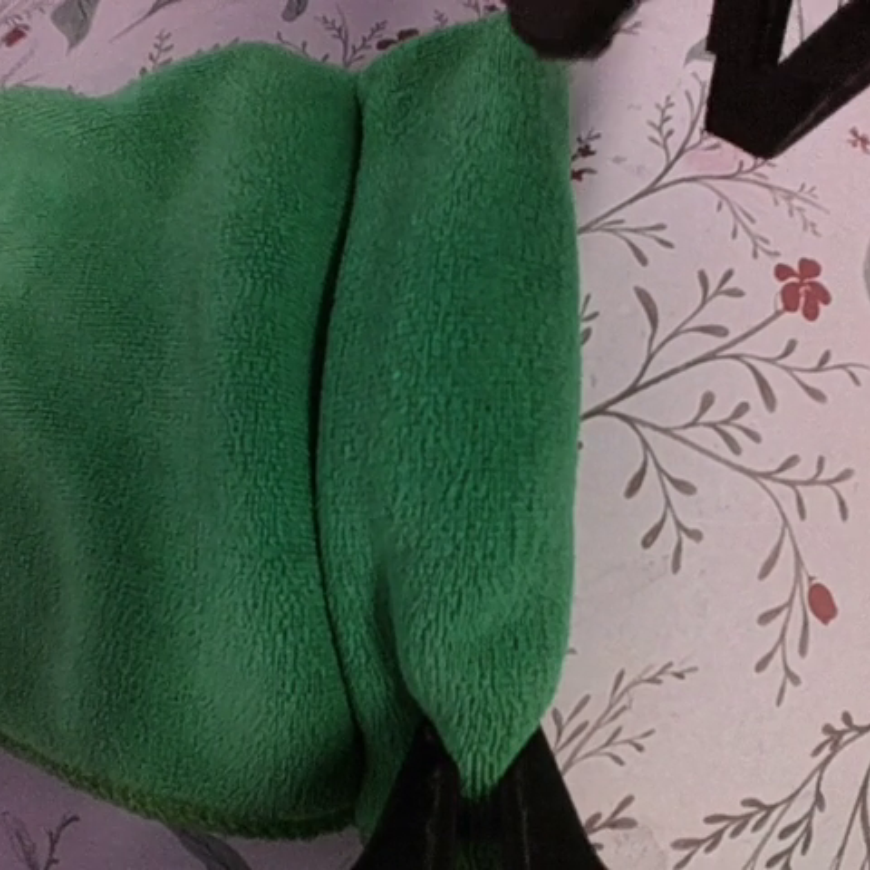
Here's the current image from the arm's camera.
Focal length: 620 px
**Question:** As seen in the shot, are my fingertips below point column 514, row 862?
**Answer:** no

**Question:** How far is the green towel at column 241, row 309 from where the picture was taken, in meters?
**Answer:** 0.096

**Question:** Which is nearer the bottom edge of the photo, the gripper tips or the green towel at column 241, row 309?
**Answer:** the gripper tips

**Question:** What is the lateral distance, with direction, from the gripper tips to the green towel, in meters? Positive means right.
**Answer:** -0.040

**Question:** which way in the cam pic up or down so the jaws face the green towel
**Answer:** up

